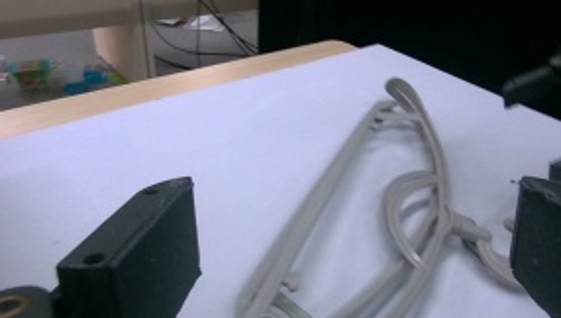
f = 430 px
### Check whether the distance from the camera to the surface at 444,273 exceeds 720mm.
a. No
b. Yes
a

### If I'm looking through this camera, how far away is the surface at 277,106?
a. 722mm
b. 508mm
b

### From the camera, how far is the surface at 257,110?
a. 1035mm
b. 499mm
b

### What's the camera depth reading for the surface at 134,156?
a. 410mm
b. 189mm
a

